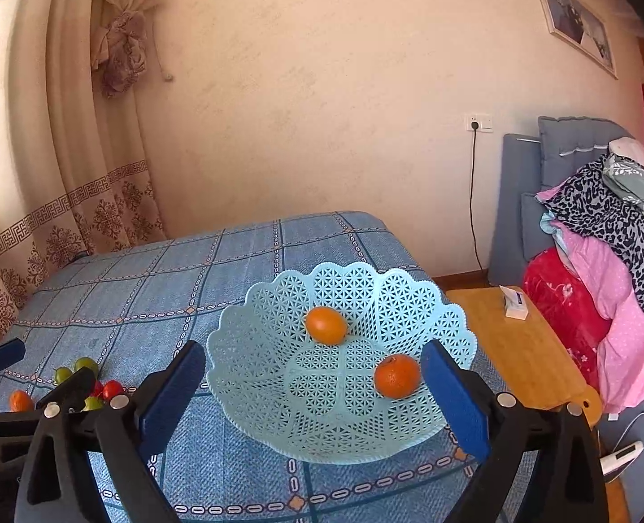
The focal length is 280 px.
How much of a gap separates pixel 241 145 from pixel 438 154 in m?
0.872

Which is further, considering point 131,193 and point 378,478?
point 131,193

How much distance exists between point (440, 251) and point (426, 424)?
1347 millimetres

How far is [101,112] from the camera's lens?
26.84 inches

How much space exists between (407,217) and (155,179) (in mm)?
1189

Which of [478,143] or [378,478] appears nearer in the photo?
[378,478]

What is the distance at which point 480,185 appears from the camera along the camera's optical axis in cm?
120.0

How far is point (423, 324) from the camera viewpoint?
0.247 meters

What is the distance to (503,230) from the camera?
4.044ft

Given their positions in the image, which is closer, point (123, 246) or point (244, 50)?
point (123, 246)

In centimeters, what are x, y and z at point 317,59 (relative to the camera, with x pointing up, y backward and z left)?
(81.2, -89.1, 1.0)

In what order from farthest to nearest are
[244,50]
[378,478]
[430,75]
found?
1. [430,75]
2. [244,50]
3. [378,478]

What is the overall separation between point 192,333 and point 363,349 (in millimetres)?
202

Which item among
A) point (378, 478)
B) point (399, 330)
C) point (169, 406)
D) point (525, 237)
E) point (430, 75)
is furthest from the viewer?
point (525, 237)

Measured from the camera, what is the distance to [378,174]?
3.768 ft

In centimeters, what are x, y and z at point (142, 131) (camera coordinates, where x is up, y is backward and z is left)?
(58.3, -92.6, 78.3)

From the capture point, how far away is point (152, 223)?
1.073 meters

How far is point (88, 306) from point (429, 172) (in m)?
1.306

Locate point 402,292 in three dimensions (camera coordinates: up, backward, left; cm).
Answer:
(-3.2, -27.5, -8.3)

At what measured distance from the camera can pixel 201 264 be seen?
44.8 centimetres

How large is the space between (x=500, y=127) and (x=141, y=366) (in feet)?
5.215

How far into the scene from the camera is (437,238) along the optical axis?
1.325 meters

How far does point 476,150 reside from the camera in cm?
111.4
